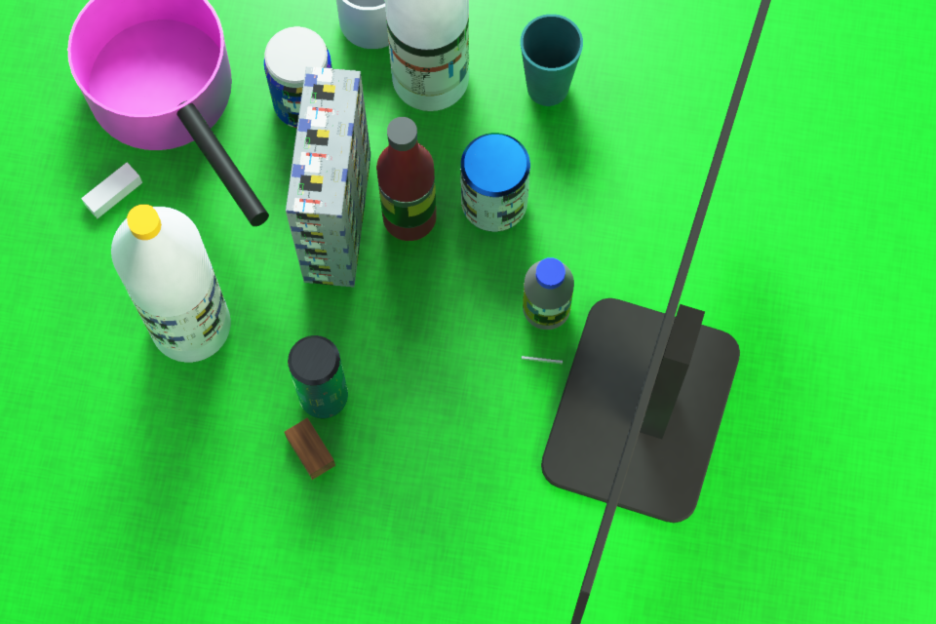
Between the can at (318, 376) and the cup at (550, 51), the distance is 0.48 metres.
Relative to the camera, the can at (318, 376) sits at a depth of 1.91 metres.
The photo places the bottle at (548, 293) at a depth of 1.98 metres.
The range from the camera to the box at (330, 176) is 1.89 metres.
The distance between the lens and the cup at (550, 51) is 2.12 metres.
From where the picture was taken, the spot at pixel (590, 497) is about 2.00 metres away.
